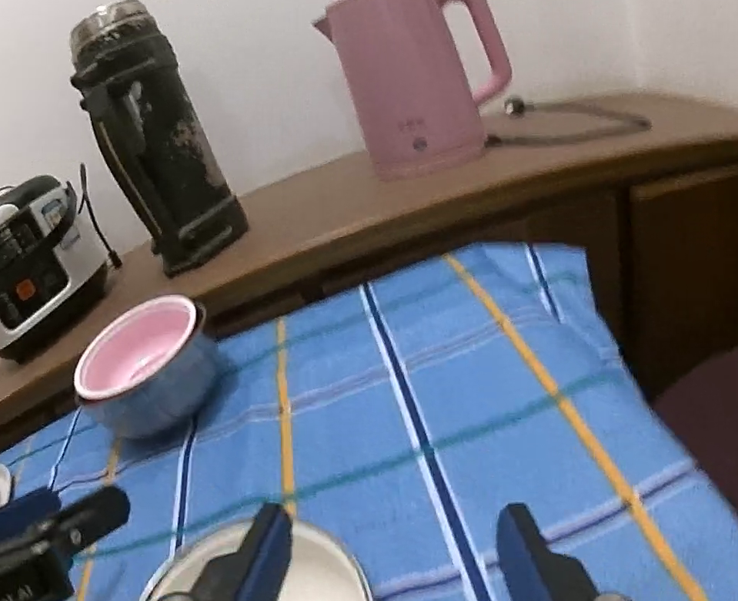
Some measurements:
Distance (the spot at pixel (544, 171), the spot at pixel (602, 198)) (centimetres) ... 8.1
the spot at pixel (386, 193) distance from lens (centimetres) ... 50.3
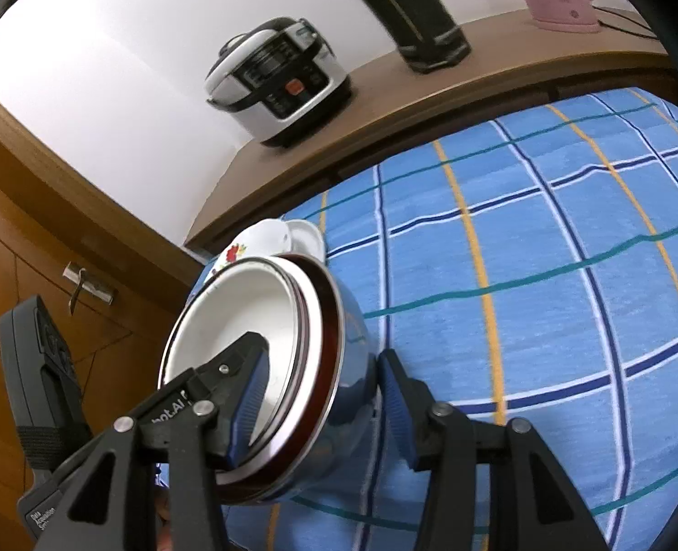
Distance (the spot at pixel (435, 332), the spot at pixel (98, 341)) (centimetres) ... 71.0
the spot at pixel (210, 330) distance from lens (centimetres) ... 15.9
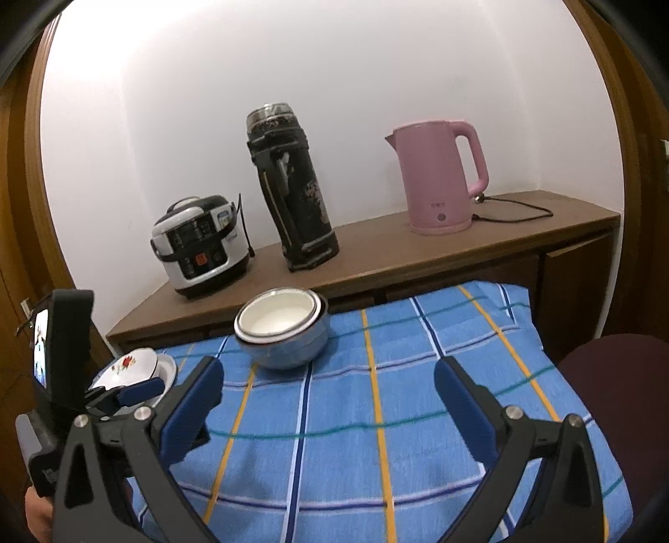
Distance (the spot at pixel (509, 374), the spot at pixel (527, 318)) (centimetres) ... 15.1
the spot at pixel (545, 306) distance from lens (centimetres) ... 39.4
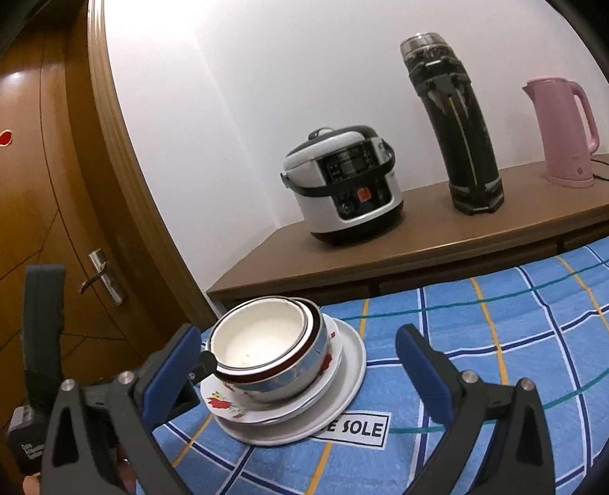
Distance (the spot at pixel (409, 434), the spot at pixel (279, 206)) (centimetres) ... 76.4
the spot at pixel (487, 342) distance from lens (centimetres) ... 17.5
